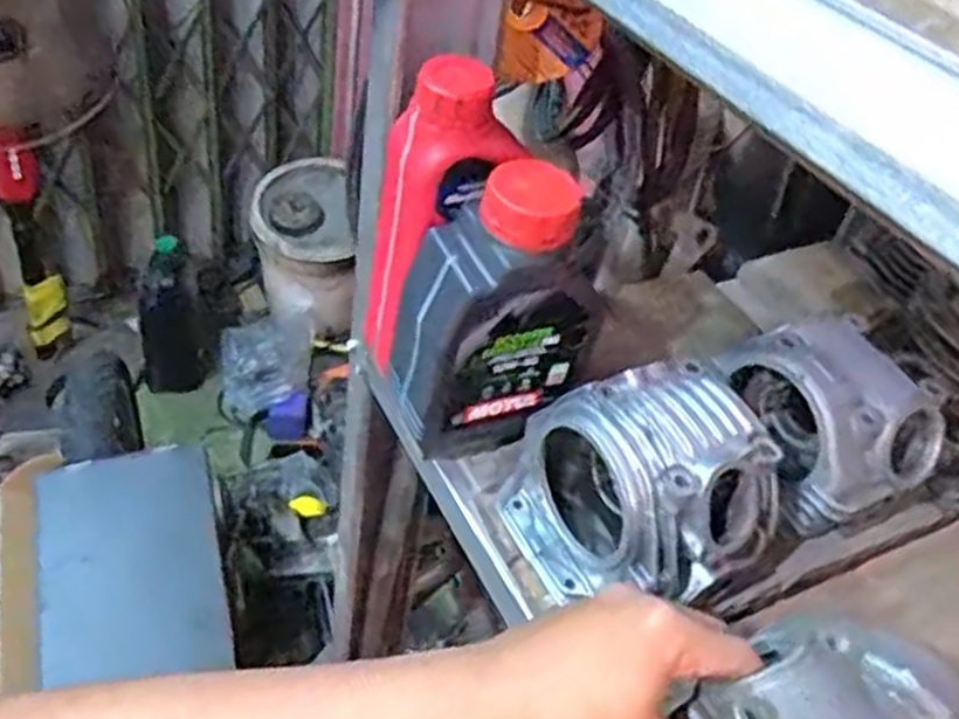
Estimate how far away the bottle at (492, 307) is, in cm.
58.1
